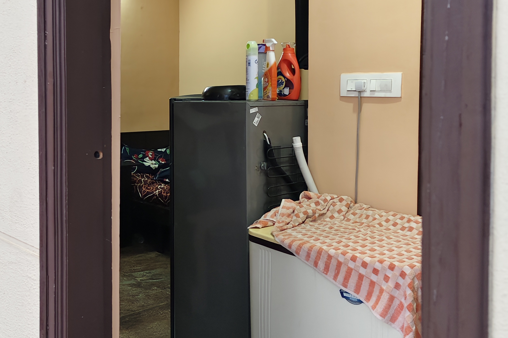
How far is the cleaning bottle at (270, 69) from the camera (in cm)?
242.4
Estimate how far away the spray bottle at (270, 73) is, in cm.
242.4
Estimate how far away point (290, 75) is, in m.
2.503
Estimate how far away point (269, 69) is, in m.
2.400
